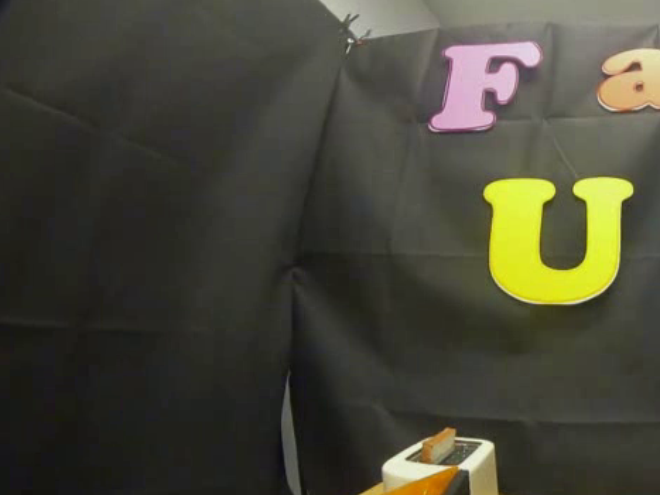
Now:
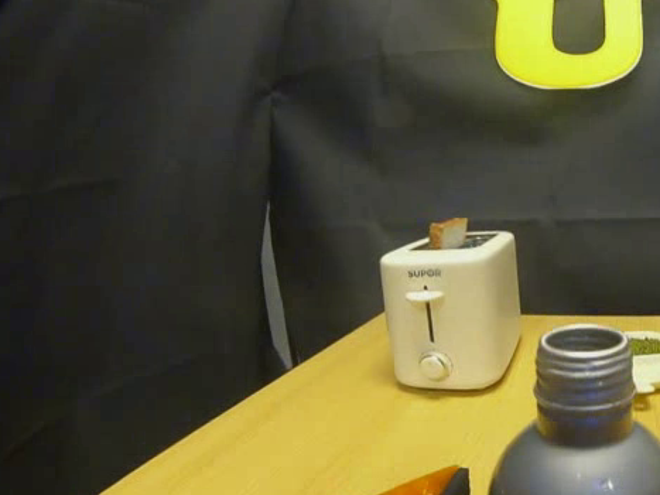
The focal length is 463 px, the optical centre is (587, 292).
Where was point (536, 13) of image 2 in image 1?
[526, 222]
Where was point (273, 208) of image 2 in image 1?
[293, 375]
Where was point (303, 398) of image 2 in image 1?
out of view
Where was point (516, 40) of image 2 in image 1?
[508, 251]
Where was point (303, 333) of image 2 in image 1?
[313, 483]
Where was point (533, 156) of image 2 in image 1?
[519, 362]
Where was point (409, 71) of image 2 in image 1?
[415, 272]
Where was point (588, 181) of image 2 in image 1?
[566, 387]
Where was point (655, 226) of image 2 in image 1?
[623, 428]
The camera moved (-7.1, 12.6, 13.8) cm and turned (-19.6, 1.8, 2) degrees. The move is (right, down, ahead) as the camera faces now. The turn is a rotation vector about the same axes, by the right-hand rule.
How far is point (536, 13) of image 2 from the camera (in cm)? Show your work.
In image 1: (526, 222)
Lens distortion: too large to triangulate
Estimated depth: about 72.3 cm
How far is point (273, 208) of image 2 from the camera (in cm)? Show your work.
In image 1: (293, 375)
Lens distortion: too large to triangulate
Estimated depth: about 76.2 cm
